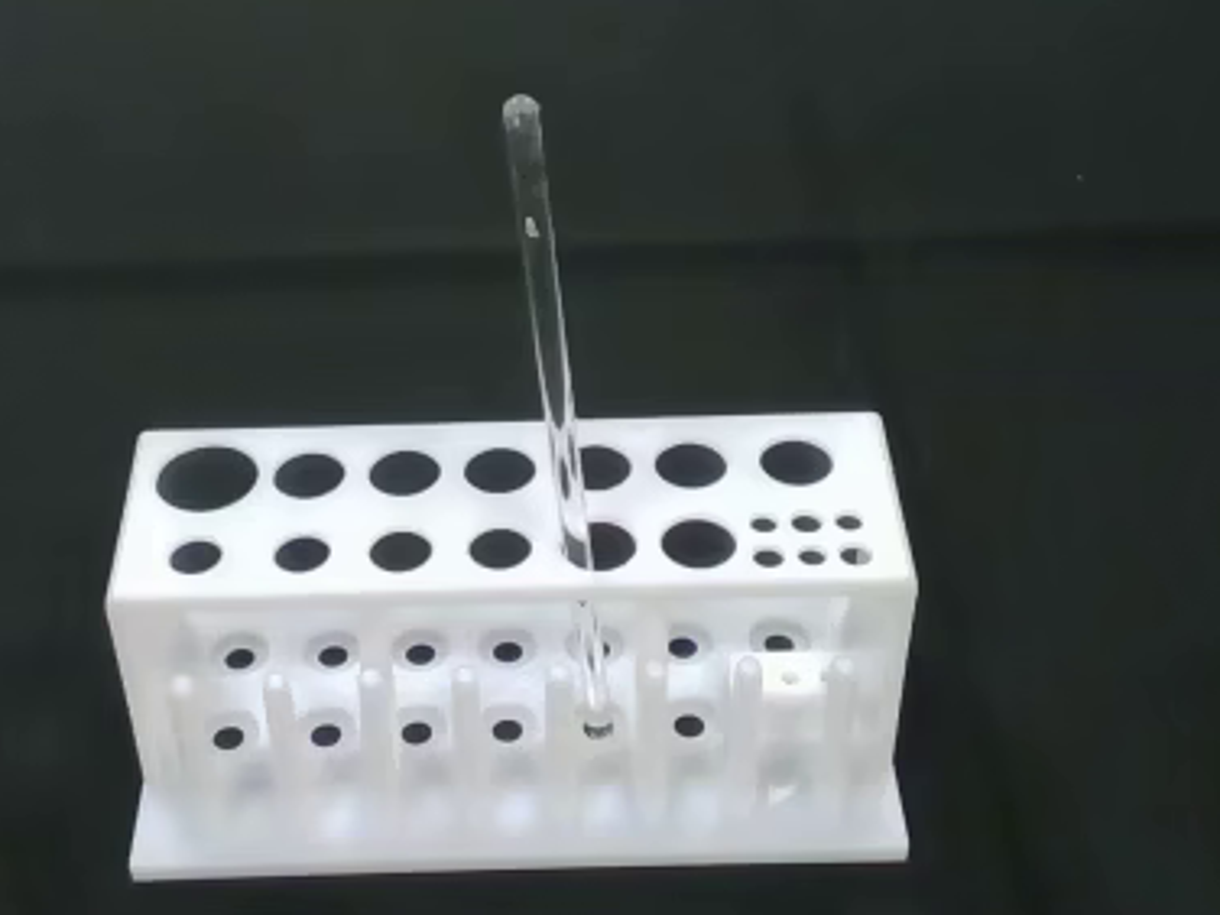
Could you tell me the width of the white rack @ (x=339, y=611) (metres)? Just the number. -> 0.132
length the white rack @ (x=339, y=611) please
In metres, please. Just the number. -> 0.226
